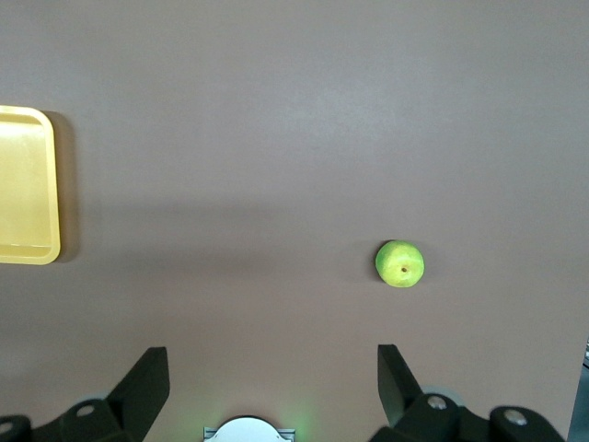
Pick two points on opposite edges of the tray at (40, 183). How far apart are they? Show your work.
Actual span ≈ 26.4 cm
Edge pixels: (30, 108), (30, 263)
Apparent span = 263 - 108 = 155 px
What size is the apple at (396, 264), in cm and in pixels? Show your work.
Actual span ≈ 8.4 cm
Edge pixels: (375, 264), (424, 264)
Apparent span = 424 - 375 = 49 px
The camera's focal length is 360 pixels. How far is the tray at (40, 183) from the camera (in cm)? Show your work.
Distance from the camera = focal length * actual span / apparent span = 360 * 26.4 / 155 = 61.3 cm
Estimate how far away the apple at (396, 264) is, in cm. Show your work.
Distance from the camera = focal length * actual span / apparent span = 360 * 8.4 / 49 = 61.7 cm
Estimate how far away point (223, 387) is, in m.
0.713
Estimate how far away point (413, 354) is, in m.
0.710
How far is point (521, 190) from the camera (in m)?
0.648
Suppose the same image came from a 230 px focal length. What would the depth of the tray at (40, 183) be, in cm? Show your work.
Distance from the camera = focal length * actual span / apparent span = 230 * 26.4 / 155 = 39.2 cm
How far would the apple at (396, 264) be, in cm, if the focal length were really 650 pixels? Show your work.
Distance from the camera = focal length * actual span / apparent span = 650 * 8.4 / 49 = 111.4 cm
